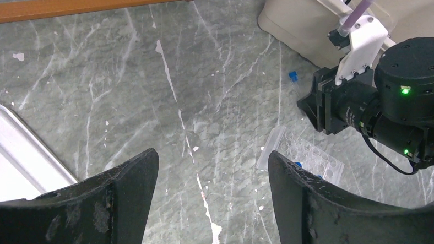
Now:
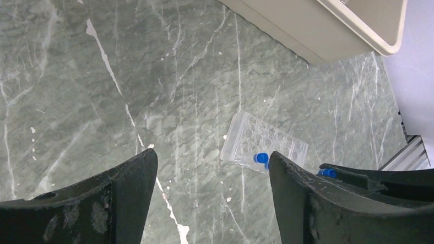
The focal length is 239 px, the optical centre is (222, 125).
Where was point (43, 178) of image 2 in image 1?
[108, 162]
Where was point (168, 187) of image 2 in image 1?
[207, 187]
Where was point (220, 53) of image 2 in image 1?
[263, 73]
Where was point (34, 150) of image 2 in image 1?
[105, 138]
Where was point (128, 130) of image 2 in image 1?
[178, 131]
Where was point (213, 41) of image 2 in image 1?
[258, 62]
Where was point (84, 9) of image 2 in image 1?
[156, 32]
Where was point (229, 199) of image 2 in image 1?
[261, 207]
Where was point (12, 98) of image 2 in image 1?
[97, 96]
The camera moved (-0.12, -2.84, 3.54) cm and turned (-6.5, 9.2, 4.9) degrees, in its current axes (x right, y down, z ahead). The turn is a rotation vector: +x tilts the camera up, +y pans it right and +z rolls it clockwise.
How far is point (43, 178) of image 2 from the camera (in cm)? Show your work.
Same point in image 1: (108, 162)
Lens distortion: small
With the camera's turn undone = (108, 162) rotated by (6.5, -9.2, -4.9) degrees = (61, 149)
Disparity in y = 149 − 178 = -29 px
Pixels from centre = 149 − 125 = 24 px
Depth = (focal length × move down − pixels from centre × move ahead) / disparity = (239 × (-2.84) − 24 × 3.54) / (-29) = (-678.76 − 84.96) / (-29) = -763.72 / (-29) = 26.3 cm
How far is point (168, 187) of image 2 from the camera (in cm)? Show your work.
Same point in image 1: (207, 187)
Lens distortion: small
With the camera's turn undone = (207, 187) rotated by (6.5, -9.2, -4.9) degrees = (173, 162)
Disparity in y = 162 − 187 = -25 px
Pixels from centre = 162 − 125 = 37 px
Depth = (focal length × move down − pixels from centre × move ahead) / disparity = (239 × (-2.84) − 37 × 3.54) / (-25) = (-678.76 − 130.98) / (-25) = -809.74 / (-25) = 32.4 cm
